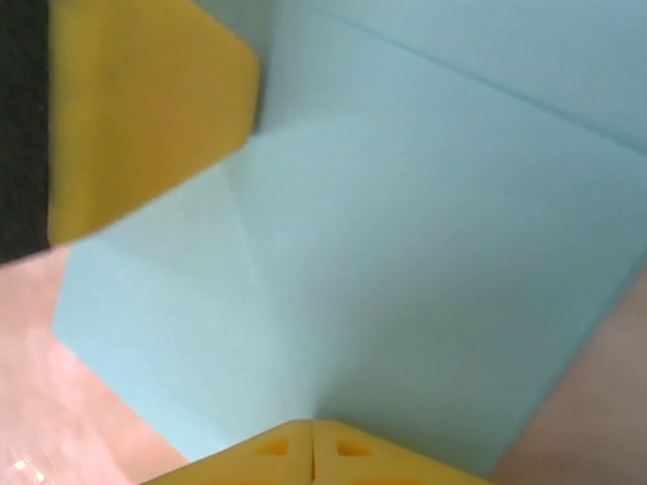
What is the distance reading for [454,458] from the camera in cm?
8.3

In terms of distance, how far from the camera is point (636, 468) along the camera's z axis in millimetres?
71

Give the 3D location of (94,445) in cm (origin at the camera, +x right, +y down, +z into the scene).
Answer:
(-5.7, 5.0, 12.8)

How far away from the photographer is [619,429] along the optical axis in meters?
0.072

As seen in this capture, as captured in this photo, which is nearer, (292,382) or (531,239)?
(531,239)

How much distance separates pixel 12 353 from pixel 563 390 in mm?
135

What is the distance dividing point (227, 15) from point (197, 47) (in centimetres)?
2.6

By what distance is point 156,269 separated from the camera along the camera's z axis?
0.355ft

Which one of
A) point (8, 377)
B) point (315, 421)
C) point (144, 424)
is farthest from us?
point (8, 377)

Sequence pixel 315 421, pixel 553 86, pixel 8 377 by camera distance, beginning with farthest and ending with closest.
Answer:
pixel 8 377
pixel 315 421
pixel 553 86

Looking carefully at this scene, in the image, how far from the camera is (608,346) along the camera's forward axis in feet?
0.232

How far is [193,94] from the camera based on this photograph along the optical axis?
2.75 inches

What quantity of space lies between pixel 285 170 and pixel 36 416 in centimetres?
10.5

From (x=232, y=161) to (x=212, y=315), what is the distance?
3.1 centimetres

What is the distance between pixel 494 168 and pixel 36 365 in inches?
4.88

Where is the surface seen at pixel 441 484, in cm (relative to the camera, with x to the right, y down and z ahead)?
(1.5, 3.2, 6.8)

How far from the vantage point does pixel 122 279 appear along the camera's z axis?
113 mm

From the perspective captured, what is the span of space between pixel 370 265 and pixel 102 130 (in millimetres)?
46

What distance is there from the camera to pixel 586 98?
0.067 meters

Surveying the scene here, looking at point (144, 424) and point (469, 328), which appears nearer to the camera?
point (469, 328)

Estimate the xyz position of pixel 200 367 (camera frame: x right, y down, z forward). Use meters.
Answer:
(-0.025, 0.026, 0.107)

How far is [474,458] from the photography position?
82 millimetres

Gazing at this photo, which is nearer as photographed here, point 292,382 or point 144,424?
point 292,382
